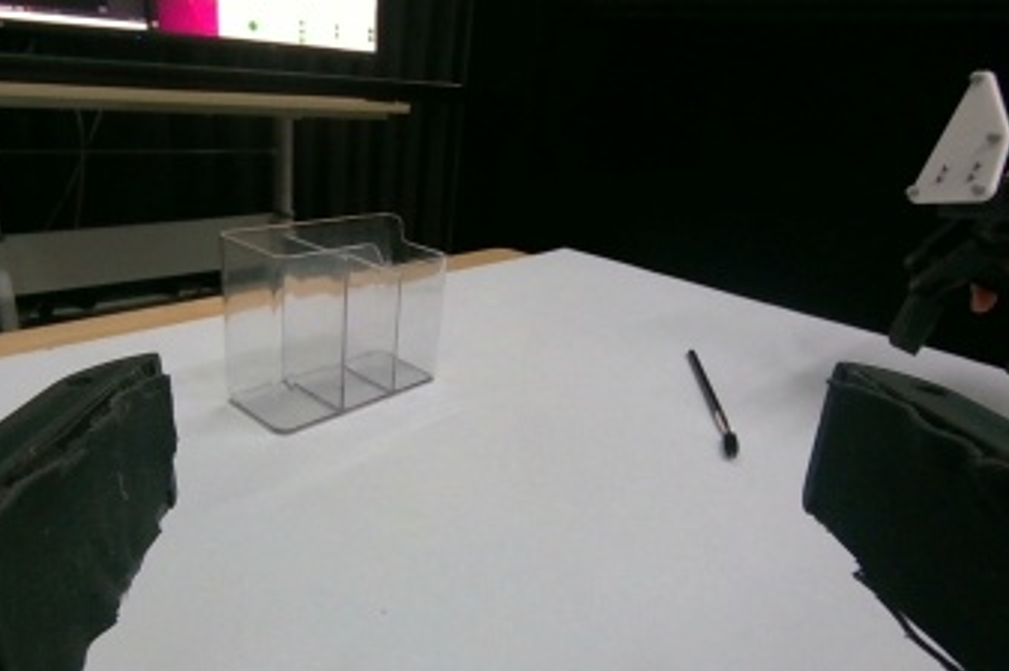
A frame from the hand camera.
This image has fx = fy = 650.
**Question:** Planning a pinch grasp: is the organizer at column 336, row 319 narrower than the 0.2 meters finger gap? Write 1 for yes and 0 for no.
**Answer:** 1

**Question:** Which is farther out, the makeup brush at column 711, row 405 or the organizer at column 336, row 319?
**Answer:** The more distant is the makeup brush.

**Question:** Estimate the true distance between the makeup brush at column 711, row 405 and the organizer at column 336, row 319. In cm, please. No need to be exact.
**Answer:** My estimate is 26 centimeters.

